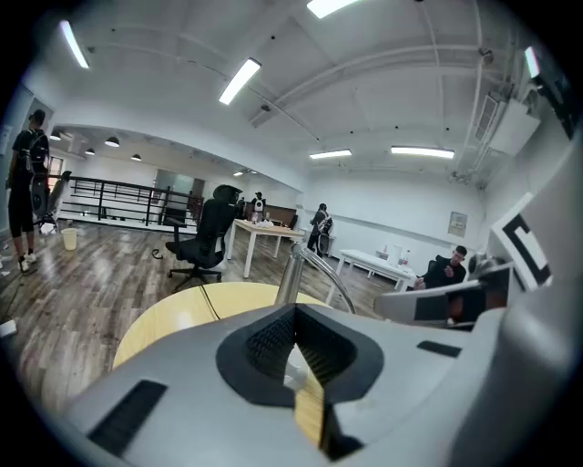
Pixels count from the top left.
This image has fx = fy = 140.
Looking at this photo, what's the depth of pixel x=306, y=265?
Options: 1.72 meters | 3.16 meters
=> 3.16 meters
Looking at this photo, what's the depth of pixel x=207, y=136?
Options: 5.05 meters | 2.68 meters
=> 2.68 meters
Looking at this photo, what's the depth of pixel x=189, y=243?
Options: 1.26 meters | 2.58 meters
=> 1.26 meters
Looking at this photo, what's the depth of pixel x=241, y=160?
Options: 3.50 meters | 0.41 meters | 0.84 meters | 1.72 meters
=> 3.50 meters
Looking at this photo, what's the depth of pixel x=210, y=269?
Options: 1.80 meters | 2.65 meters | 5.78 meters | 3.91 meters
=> 1.80 meters
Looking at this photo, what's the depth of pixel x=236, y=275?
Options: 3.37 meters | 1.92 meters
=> 1.92 meters
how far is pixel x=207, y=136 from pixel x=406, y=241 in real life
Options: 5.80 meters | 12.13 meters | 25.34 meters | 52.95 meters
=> 5.80 meters
